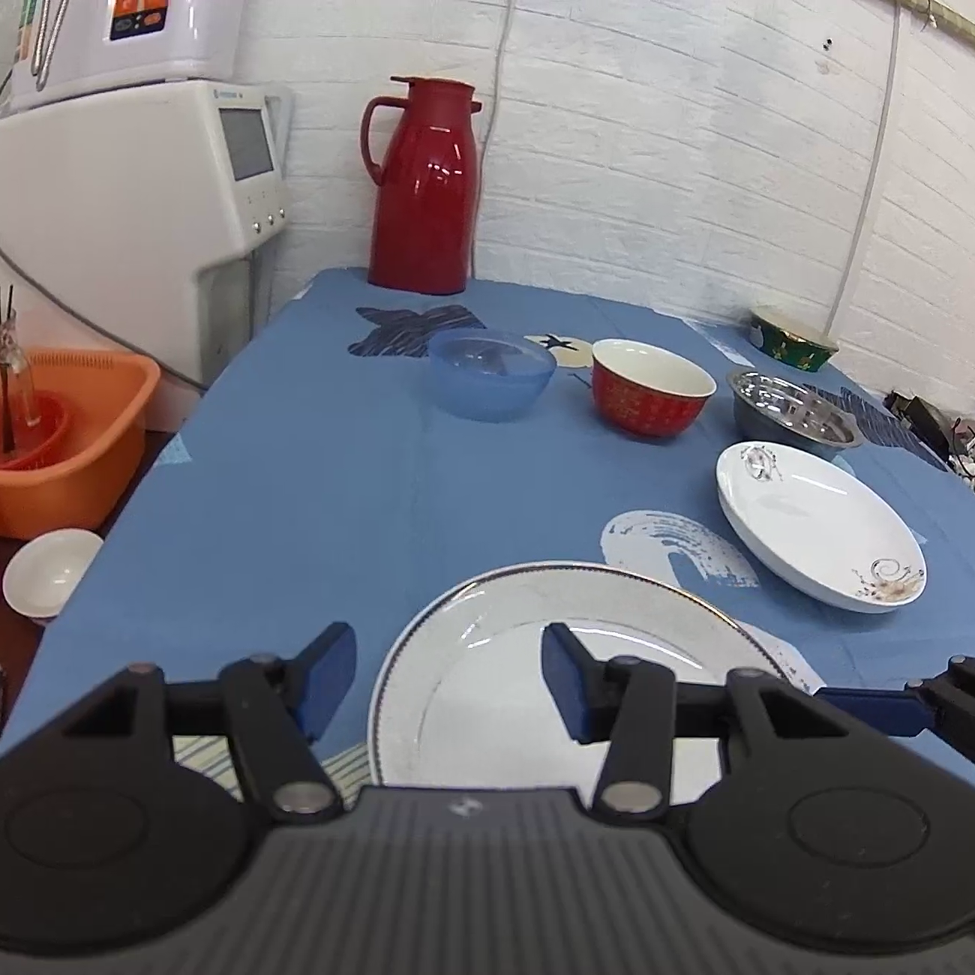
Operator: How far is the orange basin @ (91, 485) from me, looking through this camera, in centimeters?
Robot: That's 45.1 cm.
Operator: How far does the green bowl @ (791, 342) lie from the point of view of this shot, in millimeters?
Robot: It's roughly 726 mm from the lens.
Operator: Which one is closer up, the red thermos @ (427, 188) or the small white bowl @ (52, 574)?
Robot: Closer: the small white bowl
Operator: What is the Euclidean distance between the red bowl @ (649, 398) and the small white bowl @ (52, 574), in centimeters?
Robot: About 54.6 cm, straight-line.
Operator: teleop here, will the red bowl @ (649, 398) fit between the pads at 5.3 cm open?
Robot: No.
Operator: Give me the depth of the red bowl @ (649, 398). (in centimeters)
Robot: Depth: 40.1 cm.
